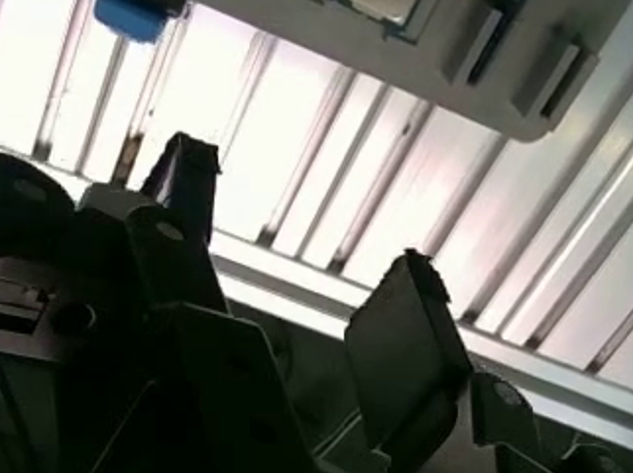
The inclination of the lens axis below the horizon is 62 degrees.
